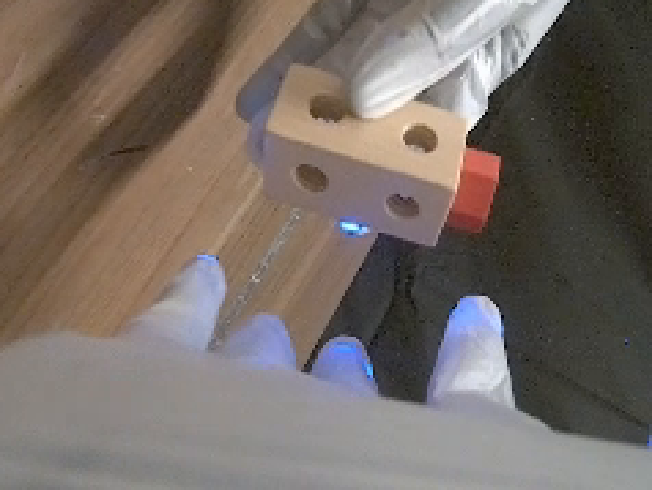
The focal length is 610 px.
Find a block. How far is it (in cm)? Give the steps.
Pixel: (354, 168)
Opposite edges: (266, 125), (457, 185)
Span in the image = √((457 - 266)² + (185 - 125)²) = 200 px
Actual span ≈ 6.3 cm
Distance = focal length × actual span / span in the image = 610 × 6.3 / 200 = 19.2 cm
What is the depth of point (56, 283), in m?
0.251
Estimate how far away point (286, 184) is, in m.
0.208
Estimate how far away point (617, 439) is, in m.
0.692
